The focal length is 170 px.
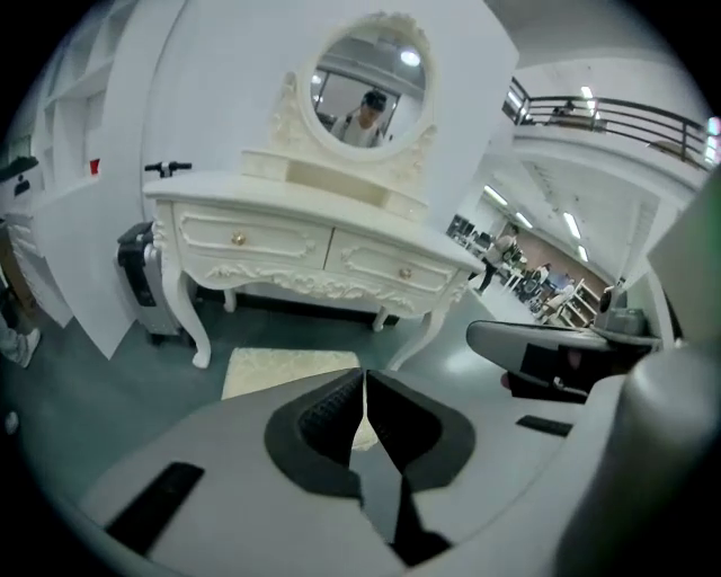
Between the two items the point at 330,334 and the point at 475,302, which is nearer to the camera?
the point at 330,334

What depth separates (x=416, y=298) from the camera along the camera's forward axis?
46.5 cm

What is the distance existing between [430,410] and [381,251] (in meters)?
0.344

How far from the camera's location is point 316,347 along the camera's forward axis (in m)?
0.886

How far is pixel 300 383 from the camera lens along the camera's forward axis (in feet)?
0.261

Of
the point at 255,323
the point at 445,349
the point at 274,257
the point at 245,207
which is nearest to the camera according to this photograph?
the point at 245,207

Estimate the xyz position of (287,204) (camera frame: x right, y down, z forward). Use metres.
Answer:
(-0.139, -0.148, 0.278)

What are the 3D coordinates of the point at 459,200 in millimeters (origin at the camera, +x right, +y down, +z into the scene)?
(475, -429, 732)

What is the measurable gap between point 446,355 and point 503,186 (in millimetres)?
4180

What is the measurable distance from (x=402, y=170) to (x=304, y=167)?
375 millimetres

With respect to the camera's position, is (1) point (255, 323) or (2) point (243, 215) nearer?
(2) point (243, 215)

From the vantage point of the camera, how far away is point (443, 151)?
56.8cm

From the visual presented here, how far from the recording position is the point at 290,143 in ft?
1.510

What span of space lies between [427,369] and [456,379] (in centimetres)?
26.3

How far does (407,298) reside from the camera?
46.3cm

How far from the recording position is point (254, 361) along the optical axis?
35.3 cm

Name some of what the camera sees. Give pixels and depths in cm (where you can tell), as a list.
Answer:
- stool (287, 372): 36.8 cm
- dark suitcase (142, 277)
- table (316, 242): 34.6 cm
- oval mirror (366, 90)

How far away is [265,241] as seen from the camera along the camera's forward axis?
31.4 centimetres
